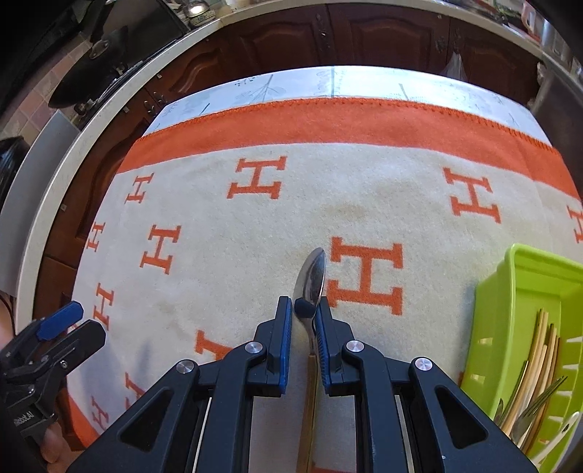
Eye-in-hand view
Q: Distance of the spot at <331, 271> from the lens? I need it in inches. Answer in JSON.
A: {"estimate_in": 5.3}
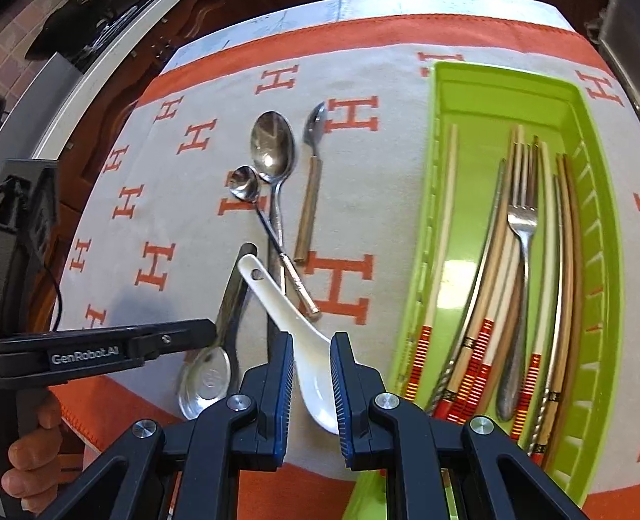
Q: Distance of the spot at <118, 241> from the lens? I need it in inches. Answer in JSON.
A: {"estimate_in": 11.5}
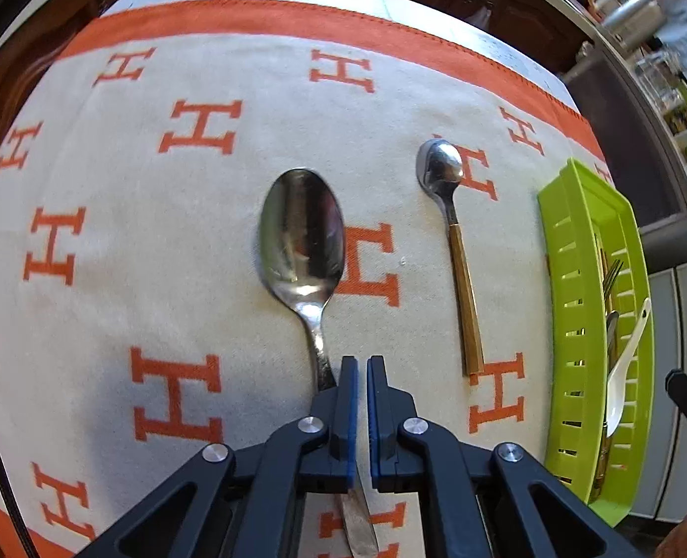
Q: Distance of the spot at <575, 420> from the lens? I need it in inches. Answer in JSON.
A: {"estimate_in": 5.5}
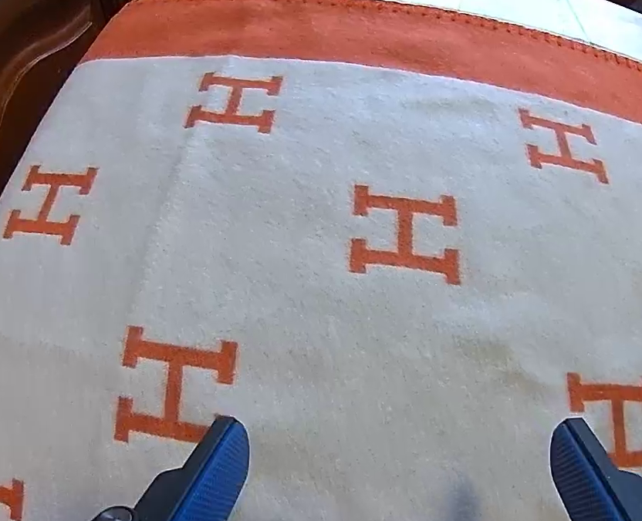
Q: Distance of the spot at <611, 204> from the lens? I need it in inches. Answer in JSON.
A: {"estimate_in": 8.2}
